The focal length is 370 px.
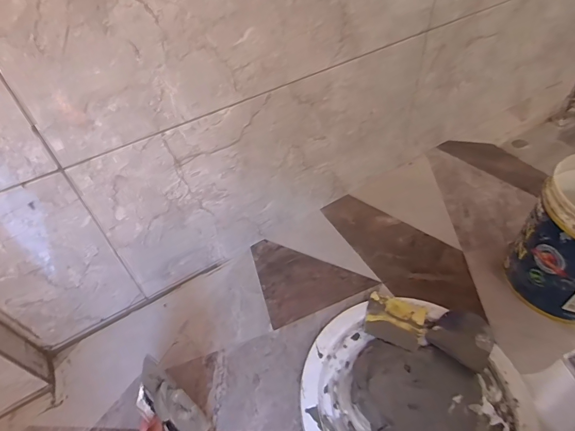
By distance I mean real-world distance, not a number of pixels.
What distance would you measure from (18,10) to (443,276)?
2.164 feet

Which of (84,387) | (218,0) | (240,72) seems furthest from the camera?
(84,387)

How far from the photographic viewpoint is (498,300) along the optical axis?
1.964ft

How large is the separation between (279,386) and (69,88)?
1.515 ft

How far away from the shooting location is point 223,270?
2.229ft

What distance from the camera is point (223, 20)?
428mm

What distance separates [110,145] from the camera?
442 mm

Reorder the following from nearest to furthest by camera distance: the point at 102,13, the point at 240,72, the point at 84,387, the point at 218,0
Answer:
1. the point at 102,13
2. the point at 218,0
3. the point at 240,72
4. the point at 84,387

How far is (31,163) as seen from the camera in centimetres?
40.5

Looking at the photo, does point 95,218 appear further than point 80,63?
Yes

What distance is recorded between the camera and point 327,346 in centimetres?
56.2

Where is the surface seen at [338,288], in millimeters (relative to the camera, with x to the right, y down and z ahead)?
(88, 126, 639)

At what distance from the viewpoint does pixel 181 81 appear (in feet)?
1.456

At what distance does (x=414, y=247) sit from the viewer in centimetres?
68.7

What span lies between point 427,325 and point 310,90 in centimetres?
40.3

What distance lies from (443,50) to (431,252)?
37.3 centimetres

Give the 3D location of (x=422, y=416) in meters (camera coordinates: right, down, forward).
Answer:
(0.180, 0.268, 0.494)

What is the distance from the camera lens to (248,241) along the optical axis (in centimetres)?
70.9

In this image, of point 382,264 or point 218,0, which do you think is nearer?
point 218,0

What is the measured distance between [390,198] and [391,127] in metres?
0.188

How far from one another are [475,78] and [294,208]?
0.478m

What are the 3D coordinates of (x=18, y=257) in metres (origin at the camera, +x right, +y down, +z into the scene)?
(-0.339, 0.052, 0.466)

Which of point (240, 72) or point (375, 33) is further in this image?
point (375, 33)
